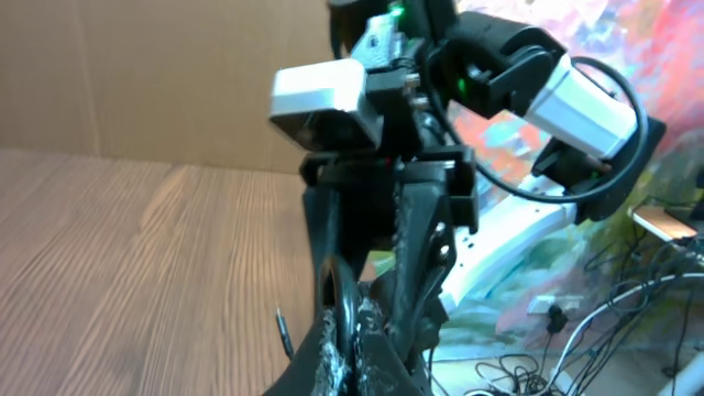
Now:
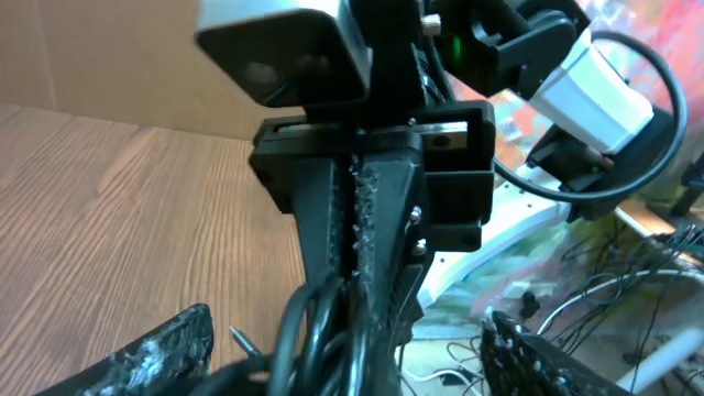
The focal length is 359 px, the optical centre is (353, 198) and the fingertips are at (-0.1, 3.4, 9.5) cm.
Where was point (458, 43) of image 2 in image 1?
[461, 80]
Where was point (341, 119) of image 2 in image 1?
[364, 158]
